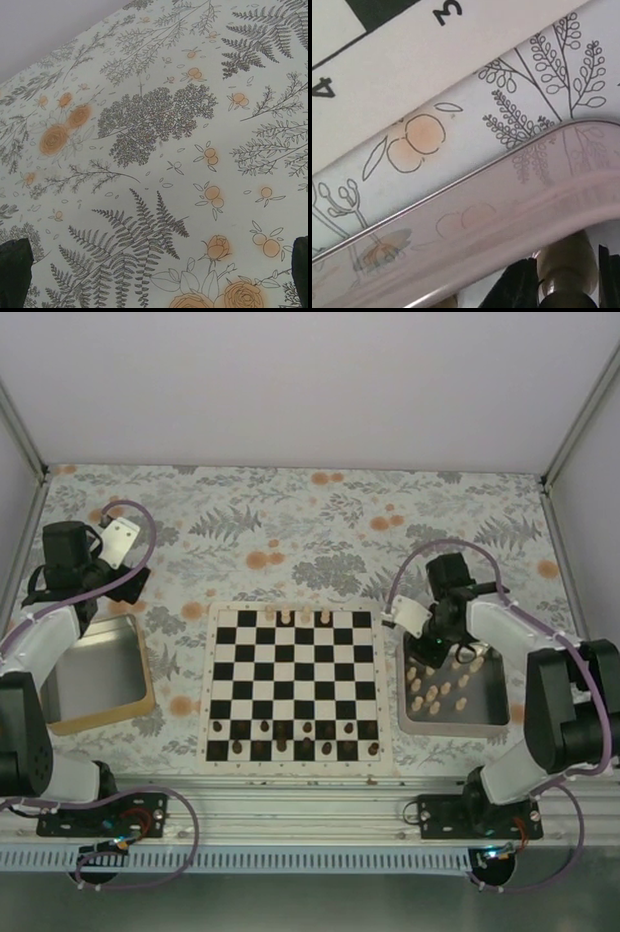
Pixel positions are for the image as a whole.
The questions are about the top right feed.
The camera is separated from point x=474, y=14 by 0.11 m.
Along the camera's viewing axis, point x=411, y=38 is 0.11 m out.
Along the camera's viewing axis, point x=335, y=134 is 0.12 m out.
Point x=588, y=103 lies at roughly 0.11 m from the camera.
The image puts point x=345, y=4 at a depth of 0.11 m.
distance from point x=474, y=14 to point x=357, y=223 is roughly 0.06 m
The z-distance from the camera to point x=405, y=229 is 0.11 m.
